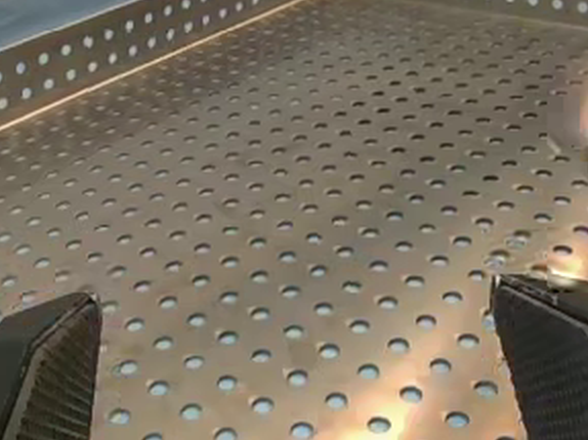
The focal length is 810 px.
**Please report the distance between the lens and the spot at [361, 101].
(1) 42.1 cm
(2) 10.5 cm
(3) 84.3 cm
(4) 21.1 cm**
(1) 42.1 cm

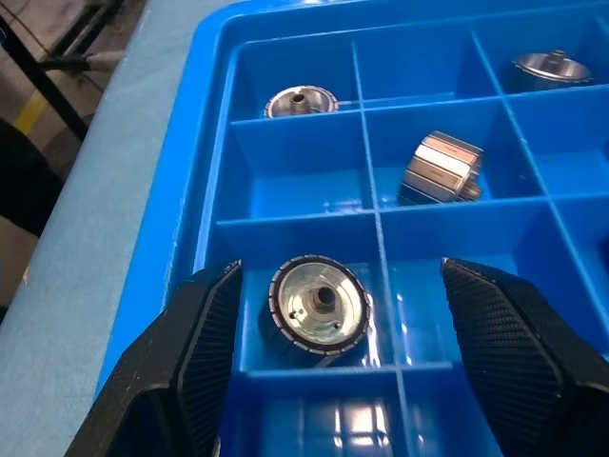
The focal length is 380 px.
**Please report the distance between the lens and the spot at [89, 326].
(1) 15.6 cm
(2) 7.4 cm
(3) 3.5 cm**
(1) 15.6 cm

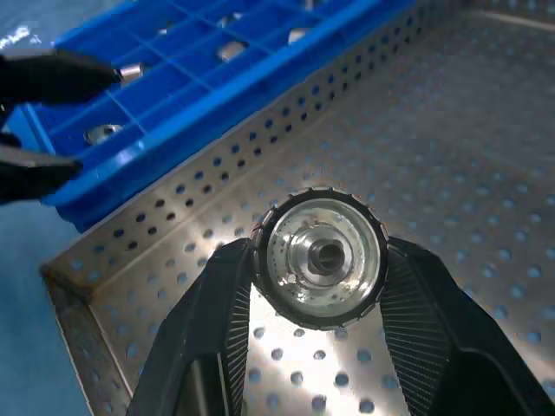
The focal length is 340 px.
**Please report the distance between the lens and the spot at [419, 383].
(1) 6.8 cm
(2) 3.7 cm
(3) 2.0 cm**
(1) 6.8 cm

